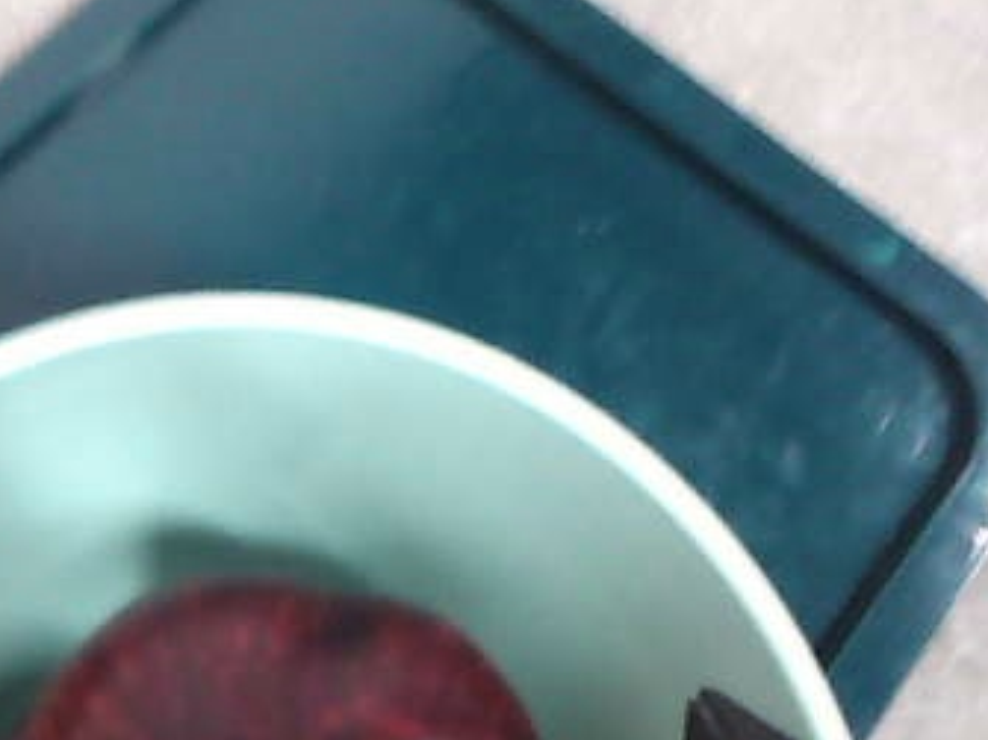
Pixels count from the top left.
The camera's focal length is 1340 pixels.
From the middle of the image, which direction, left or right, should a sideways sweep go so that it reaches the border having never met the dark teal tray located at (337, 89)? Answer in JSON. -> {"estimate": "right"}
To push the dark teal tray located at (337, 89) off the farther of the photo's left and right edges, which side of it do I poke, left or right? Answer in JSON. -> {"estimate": "left"}
